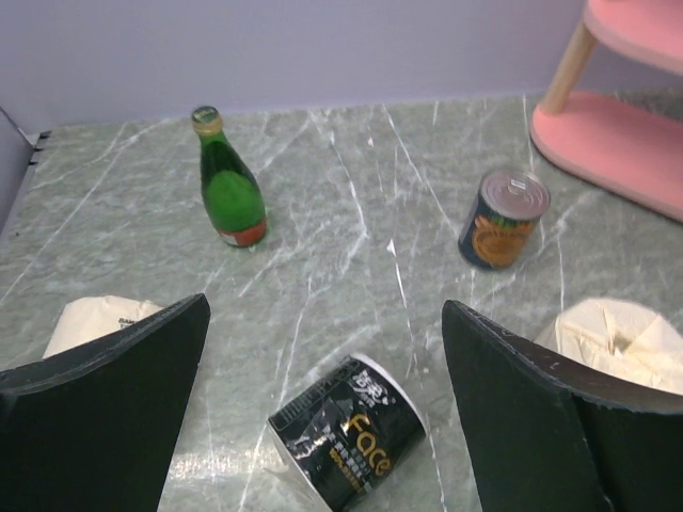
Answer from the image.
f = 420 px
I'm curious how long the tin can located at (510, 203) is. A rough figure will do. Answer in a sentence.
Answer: The longest side of the tin can located at (510, 203) is approximately 117 millimetres.
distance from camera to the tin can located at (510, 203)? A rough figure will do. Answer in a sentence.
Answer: The tin can located at (510, 203) appears at a camera distance of 436 millimetres.
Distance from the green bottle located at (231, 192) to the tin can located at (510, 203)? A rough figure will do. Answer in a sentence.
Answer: Measured point to point, the tin can located at (510, 203) and the green bottle located at (231, 192) are 299 millimetres apart.
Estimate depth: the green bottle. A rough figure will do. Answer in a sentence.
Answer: The z-distance from the camera to the green bottle is 456 millimetres.
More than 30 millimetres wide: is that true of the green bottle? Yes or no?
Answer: Yes
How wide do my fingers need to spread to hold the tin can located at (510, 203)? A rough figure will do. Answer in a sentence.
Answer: The true width of the tin can located at (510, 203) is 66 millimetres.
